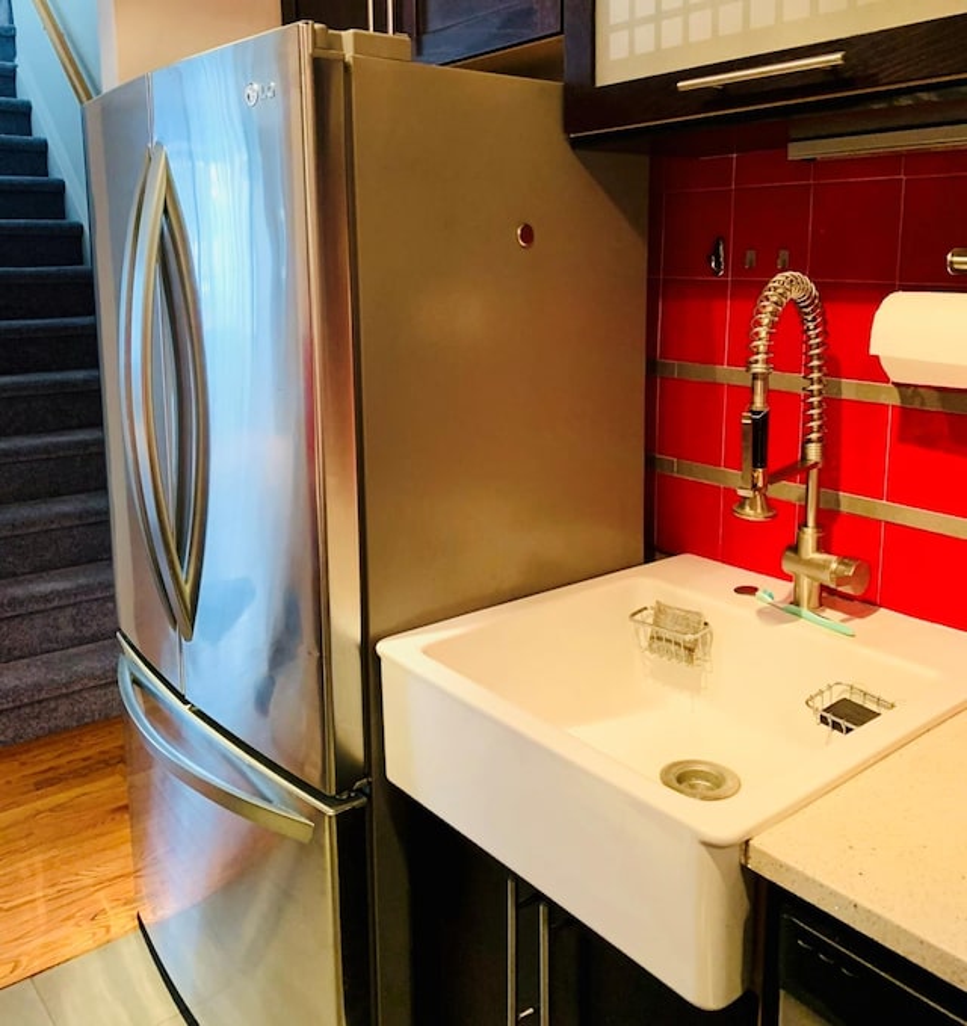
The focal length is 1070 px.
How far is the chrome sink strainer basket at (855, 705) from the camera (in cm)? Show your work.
Endpoints: (805, 705), (894, 705)
Actual size ≈ 10.7 cm
Size in pixels = 894 - 805 = 89 px
Depth = focal length * actual size / size in pixels = 1070 * 10.7 / 89 = 128.6 cm
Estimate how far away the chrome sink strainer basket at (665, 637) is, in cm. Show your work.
Endpoints: (629, 619), (712, 641)
Actual size ≈ 12.3 cm
Size in pixels = sqrt((712 - 629)^2 + (641 - 619)^2) = 86 px
Depth = focal length * actual size / size in pixels = 1070 * 12.3 / 86 = 153.0 cm
